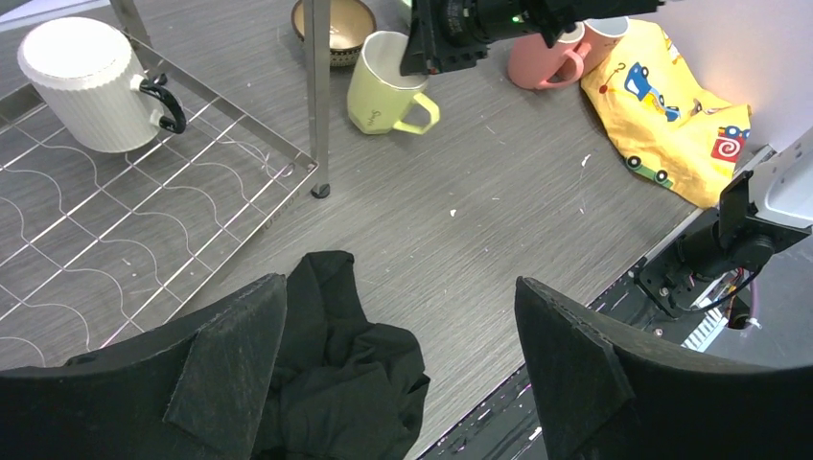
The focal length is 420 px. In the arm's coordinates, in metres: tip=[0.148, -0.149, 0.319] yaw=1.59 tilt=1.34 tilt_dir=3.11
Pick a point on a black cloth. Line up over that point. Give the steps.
Black cloth: at (342, 412)
Going straight down, the gripper lands at: (354, 370)
Gap right in the picture ≈ -0.008 m
Gap up in the picture ≈ -0.033 m
Picture right, in the arm's axes = (cos(yaw), sin(yaw)) = (cos(1.59), sin(1.59)) = (-0.019, 1.000)
Picture up, in the arm's axes = (-sin(yaw), cos(yaw)) = (-1.000, -0.019)
Move = gap right * picture right + gap up * picture up = -0.008 * (-0.019, 1.000) + (-0.033) * (-1.000, -0.019) = (0.033, -0.007) m
Goal = tip + move = (0.148, -0.149) + (0.033, -0.007) = (0.181, -0.156) m
Distance to move = sqrt(0.033^2 + (-0.007)^2) = 0.034 m
Lined up already (within 0.02 m)? 0.034 >= 0.02, so no
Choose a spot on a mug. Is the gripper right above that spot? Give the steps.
Mug: at (77, 61)
Going straight down, the gripper lands at: (354, 370)
Gap right in the picture ≈ -0.255 m
Gap up in the picture ≈ 0.240 m
Picture right, in the arm's axes = (cos(yaw), sin(yaw)) = (cos(1.59), sin(1.59)) = (-0.019, 1.000)
Picture up, in the arm's axes = (-sin(yaw), cos(yaw)) = (-1.000, -0.019)
Move = gap right * picture right + gap up * picture up = -0.255 * (-0.019, 1.000) + 0.240 * (-1.000, -0.019) = (-0.235, -0.260) m
Goal = tip + move = (0.148, -0.149) + (-0.235, -0.260) = (-0.087, -0.409) m
Distance to move = sqrt((-0.235)^2 + (-0.260)^2) = 0.350 m
Lined up (within 0.02 m)? 0.350 >= 0.02, so no
